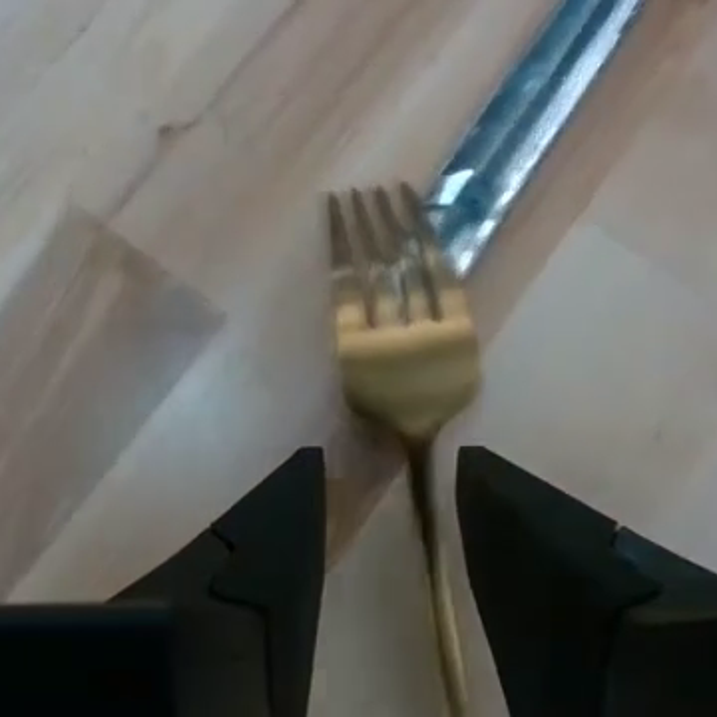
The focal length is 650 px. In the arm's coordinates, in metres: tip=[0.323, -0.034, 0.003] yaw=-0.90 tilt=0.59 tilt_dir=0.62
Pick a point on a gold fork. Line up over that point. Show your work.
Gold fork: at (403, 325)
Spot straight below the gripper: (386, 480)
Gap right in the image: about 0.001 m
Gap up in the image: about 0.024 m
Image right, in the arm's axes = (cos(yaw), sin(yaw)) = (cos(-0.90), sin(-0.90)) = (0.622, -0.783)
Image up, in the arm's axes = (-sin(yaw), cos(yaw)) = (0.783, 0.622)
Move = gap right * image right + gap up * image up = 0.001 * (0.622, -0.783) + 0.024 * (0.783, 0.622) = (0.019, 0.014) m
Target = tip + move = (0.323, -0.034) + (0.019, 0.014) = (0.342, -0.020) m
Length of the move = sqrt(0.019^2 + 0.014^2) = 0.024 m
Lined up before moving (within 0.02 m)? 0.024 >= 0.02, so no
